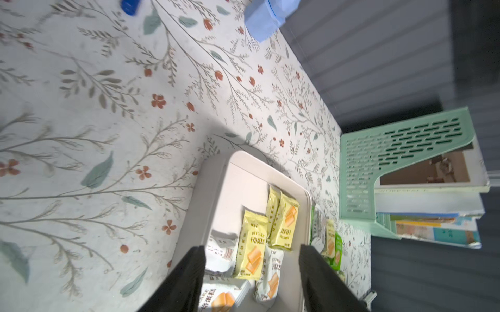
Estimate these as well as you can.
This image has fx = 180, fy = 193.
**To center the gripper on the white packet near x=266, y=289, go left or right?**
From what I can see, right.

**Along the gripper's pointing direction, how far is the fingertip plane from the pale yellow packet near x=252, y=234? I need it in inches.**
The pale yellow packet near x=252, y=234 is 4.6 inches ahead.

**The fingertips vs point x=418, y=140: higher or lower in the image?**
The fingertips are lower in the image.

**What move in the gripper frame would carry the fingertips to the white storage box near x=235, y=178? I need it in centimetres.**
The fingertips will meet the white storage box near x=235, y=178 after a gripper-frame move of 2.1 centimetres left, 5.9 centimetres down and 15.9 centimetres forward.

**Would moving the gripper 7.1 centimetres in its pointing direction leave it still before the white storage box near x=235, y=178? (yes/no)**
yes

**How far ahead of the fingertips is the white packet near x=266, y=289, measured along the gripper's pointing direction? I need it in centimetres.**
Looks like 8.1 centimetres.

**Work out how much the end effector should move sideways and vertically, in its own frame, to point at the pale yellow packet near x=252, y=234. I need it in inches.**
The sideways and vertical offset from the gripper's axis to the pale yellow packet near x=252, y=234 is 0.2 inches right and 4.8 inches down.

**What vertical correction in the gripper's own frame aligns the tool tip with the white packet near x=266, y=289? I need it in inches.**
The TCP, moving up or down in the end effector's frame to center on the white packet near x=266, y=289, needs to go 7.4 inches down.

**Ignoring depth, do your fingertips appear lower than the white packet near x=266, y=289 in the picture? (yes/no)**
No.

